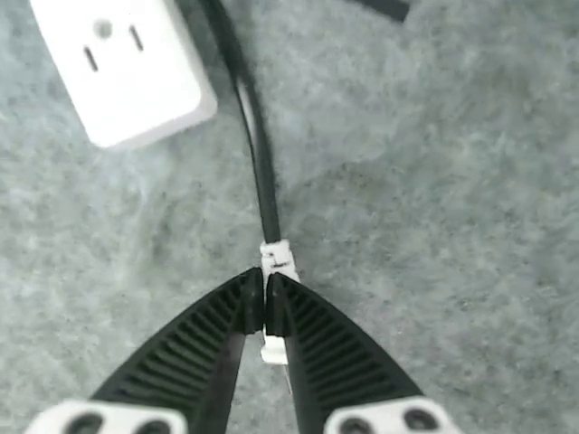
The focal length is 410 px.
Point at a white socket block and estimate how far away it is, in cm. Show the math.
Position in the image: (128, 64)
Edges: (64, 83), (187, 30)
Size in pixels = √((187 − 64)² + (83 − 30)²) = 134 px
Actual size ≈ 3.2 cm
Distance from the camera = focal length × actual size ÷ size in pixels = 410 × 3.2 ÷ 134 = 9.8 cm
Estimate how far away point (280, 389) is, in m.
0.146
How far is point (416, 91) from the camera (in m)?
0.120
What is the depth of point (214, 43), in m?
0.116
